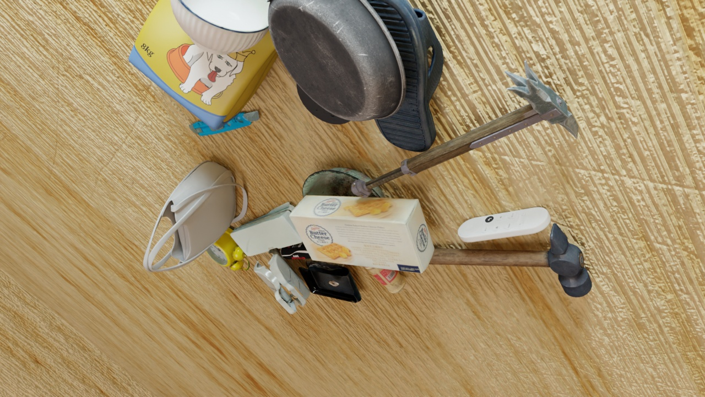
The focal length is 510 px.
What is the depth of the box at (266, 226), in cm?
99.4
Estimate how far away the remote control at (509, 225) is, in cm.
71.4
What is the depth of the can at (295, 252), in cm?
100.3
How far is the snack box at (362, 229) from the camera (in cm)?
78.7
